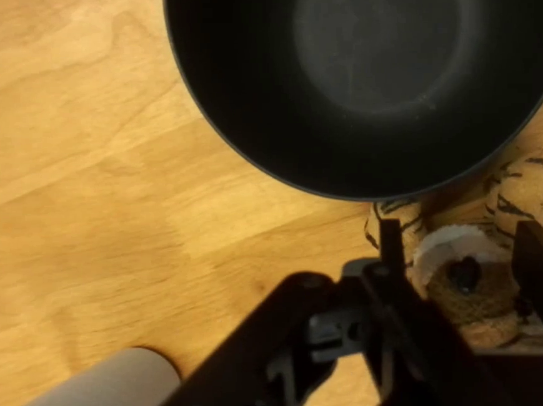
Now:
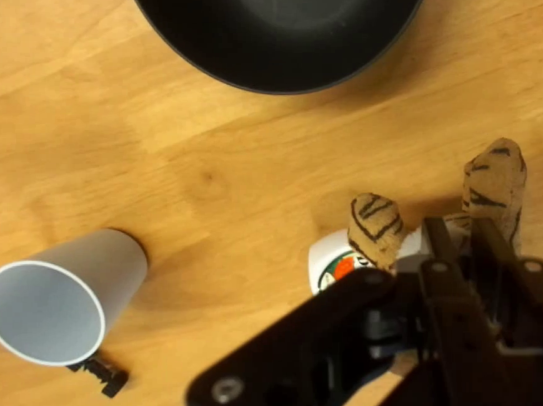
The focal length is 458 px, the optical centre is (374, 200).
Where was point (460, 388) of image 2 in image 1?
on the gripper
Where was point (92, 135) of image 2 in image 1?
[128, 236]
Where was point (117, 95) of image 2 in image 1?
[161, 191]
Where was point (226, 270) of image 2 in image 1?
hidden
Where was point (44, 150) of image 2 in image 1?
[74, 253]
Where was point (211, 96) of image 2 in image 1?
[269, 192]
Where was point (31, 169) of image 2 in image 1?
[57, 275]
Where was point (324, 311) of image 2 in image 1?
on the gripper
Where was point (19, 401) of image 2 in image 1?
out of view
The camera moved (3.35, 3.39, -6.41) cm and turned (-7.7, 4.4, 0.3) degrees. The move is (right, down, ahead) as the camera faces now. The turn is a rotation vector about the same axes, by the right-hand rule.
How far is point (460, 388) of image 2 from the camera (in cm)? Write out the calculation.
In image 1: it moves with the camera, so can't triangulate
Depth by eye ≈ 7.5 cm
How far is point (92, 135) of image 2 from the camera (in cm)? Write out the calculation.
In image 1: (128, 236)
Lens distortion: small
With the camera's turn undone = (128, 236) rotated by (7.7, -4.4, -0.3) degrees = (81, 176)
Disparity in y = 176 − 135 = 41 px
Pixels from centre = 176 − 200 = -24 px
Depth = (focal length × move down − pixels from centre × move ahead) ÷ disparity = (458 × 3.39 − (-24) × (-6.41)) ÷ 41 = (1552.62 − 153.84) ÷ 41 = 1398.78 ÷ 41 = 34.1 cm
